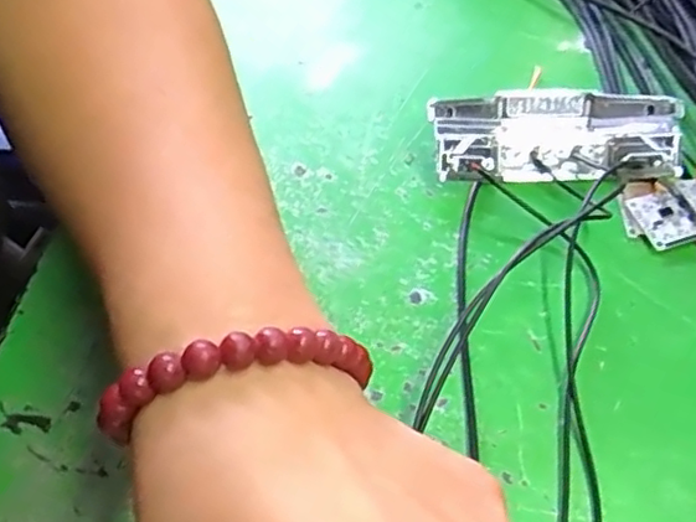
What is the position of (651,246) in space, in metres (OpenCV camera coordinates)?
(0.114, -0.006, 0.272)

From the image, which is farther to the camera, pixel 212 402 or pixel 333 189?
pixel 333 189

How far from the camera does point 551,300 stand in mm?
260

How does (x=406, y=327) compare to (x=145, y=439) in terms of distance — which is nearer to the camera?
(x=145, y=439)

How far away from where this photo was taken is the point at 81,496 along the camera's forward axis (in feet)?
0.745

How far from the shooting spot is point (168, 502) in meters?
0.151

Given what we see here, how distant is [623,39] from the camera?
0.338m

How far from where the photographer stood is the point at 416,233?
28.0 centimetres

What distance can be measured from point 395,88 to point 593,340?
14.9cm

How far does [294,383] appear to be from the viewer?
0.163 metres

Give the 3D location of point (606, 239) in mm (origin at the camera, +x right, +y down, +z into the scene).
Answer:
(99, -8, 277)

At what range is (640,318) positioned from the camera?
0.835ft

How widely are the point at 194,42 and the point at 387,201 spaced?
9.8 cm

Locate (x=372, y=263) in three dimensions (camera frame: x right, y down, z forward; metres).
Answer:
(0.009, 0.001, 0.272)

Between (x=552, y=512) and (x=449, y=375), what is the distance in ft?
0.174

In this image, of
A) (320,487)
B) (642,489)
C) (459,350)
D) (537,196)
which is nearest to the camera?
(320,487)

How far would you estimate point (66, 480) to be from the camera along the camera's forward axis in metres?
0.231

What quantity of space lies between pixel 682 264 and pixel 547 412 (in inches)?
3.25

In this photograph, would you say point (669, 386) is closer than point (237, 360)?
No

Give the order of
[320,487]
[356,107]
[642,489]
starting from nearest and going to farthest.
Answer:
[320,487], [642,489], [356,107]

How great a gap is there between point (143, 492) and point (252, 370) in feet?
0.109

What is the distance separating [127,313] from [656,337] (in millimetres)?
176

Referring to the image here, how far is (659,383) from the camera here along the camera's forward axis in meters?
0.240
